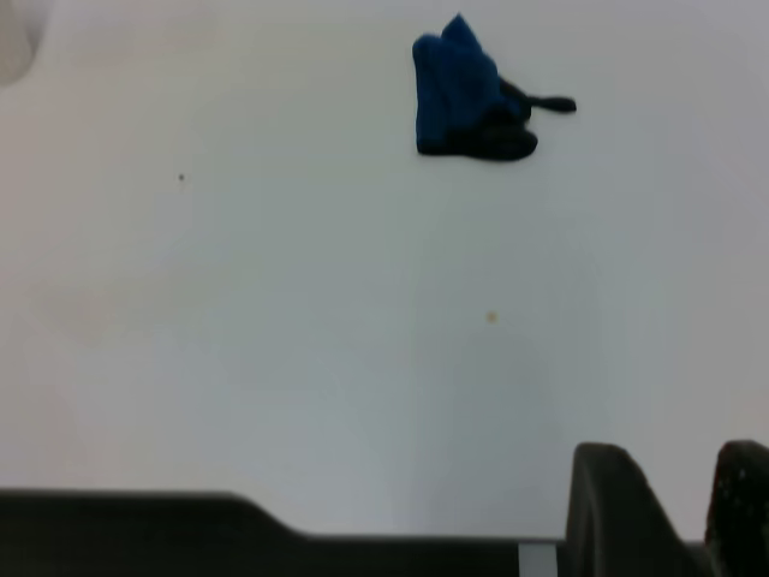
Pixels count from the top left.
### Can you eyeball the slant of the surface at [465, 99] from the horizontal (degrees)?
6 degrees.

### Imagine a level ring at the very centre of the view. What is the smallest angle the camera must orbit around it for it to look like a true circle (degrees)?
29 degrees.

